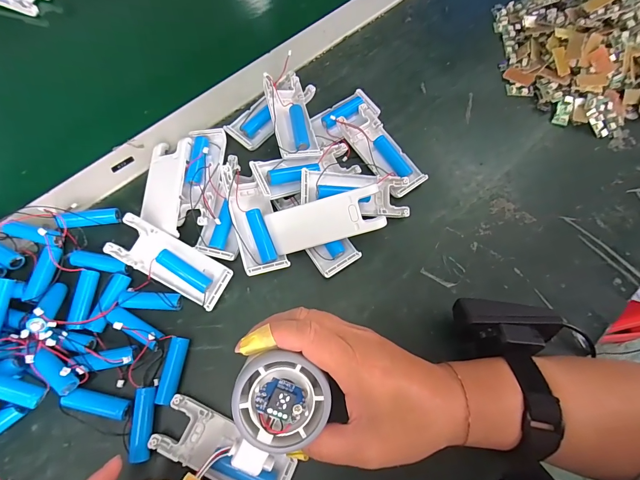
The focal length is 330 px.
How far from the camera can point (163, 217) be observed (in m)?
0.304

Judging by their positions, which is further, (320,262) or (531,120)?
(531,120)

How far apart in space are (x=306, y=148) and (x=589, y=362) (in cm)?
28.6

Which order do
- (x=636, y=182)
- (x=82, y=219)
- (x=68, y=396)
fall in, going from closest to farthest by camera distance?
(x=68, y=396)
(x=82, y=219)
(x=636, y=182)

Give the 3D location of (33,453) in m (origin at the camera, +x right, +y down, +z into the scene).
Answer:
(-0.217, 0.162, 0.252)

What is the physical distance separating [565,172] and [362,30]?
0.944 ft

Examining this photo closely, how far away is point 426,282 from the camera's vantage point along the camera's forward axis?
0.307m

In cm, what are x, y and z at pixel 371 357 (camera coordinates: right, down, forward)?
(3.1, 7.2, 20.3)

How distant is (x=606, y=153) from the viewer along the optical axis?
1.166 feet

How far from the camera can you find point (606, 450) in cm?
21.1

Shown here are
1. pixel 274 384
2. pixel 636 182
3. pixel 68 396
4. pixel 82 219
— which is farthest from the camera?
pixel 636 182

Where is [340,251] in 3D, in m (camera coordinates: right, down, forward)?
(0.019, 0.011, 0.305)

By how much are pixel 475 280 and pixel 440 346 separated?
0.232 ft

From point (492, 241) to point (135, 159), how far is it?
0.366 m

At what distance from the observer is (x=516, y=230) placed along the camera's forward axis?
32.3cm

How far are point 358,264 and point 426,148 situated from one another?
0.489ft

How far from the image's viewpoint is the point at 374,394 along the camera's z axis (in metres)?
0.195

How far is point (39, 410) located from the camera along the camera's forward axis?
0.841ft

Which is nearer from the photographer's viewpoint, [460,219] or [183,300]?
[183,300]

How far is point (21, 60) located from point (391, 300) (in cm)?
65.2

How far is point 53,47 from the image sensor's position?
1.747 ft

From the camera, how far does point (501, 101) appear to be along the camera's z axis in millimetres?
384
